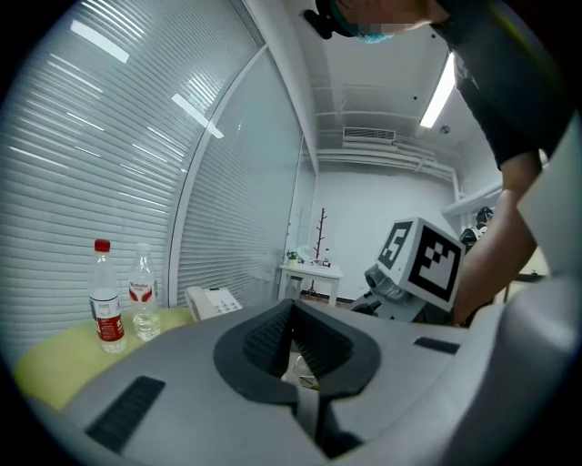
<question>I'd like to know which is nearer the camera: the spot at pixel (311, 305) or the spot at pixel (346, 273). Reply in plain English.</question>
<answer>Of the two, the spot at pixel (311, 305) and the spot at pixel (346, 273), the one nearest the camera is the spot at pixel (311, 305).</answer>
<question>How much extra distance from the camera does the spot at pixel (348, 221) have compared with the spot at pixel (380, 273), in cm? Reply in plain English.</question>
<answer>The spot at pixel (348, 221) sits deeper in the scene than the spot at pixel (380, 273), by 241 cm.</answer>
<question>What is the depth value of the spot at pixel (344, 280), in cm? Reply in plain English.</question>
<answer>In camera coordinates, the spot at pixel (344, 280) has a depth of 248 cm.</answer>
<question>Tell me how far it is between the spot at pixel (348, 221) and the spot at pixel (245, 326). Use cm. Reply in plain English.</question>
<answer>The spot at pixel (245, 326) lies at a distance from the spot at pixel (348, 221) of about 277 cm.</answer>
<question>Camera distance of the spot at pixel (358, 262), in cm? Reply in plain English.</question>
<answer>In camera coordinates, the spot at pixel (358, 262) has a depth of 243 cm.</answer>
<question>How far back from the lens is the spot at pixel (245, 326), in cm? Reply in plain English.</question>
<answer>The distance from the camera to the spot at pixel (245, 326) comes out to 6 cm.</answer>
